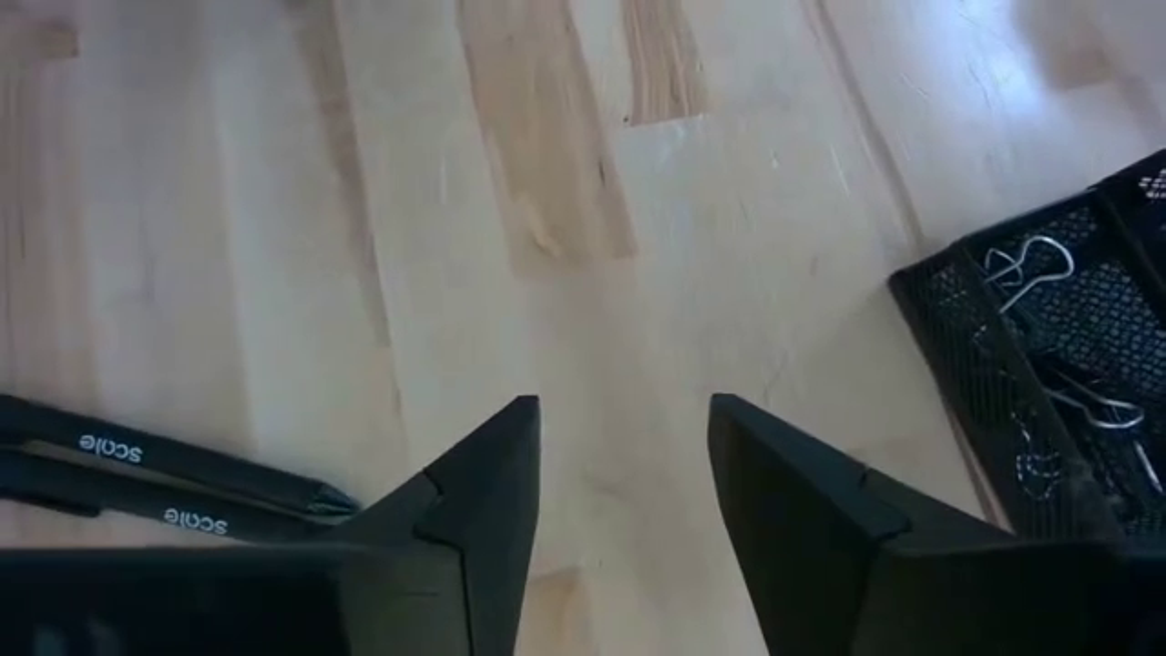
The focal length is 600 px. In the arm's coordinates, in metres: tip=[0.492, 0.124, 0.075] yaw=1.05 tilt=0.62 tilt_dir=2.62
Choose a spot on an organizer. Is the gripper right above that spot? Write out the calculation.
Organizer: pixel (1083, 327)
Going straight down, the gripper lands at: (610, 450)
Offset right in the image: about 0.143 m
Offset up in the image: about 0.036 m
Image right, in the arm's axes = (cos(yaw), sin(yaw)) = (cos(1.05), sin(1.05)) = (0.498, 0.867)
Image up, in the arm's axes = (-sin(yaw), cos(yaw)) = (-0.867, 0.498)
Move = offset right * image right + offset up * image up = 0.143 * (0.498, 0.867) + 0.036 * (-0.867, 0.498) = (0.040, 0.142) m
Goal = tip + move = (0.492, 0.124) + (0.040, 0.142) = (0.532, 0.266) m
Length of the move = sqrt(0.040^2 + 0.142^2) = 0.148 m
Lined up (within 0.02 m)? 0.148 >= 0.02, so no
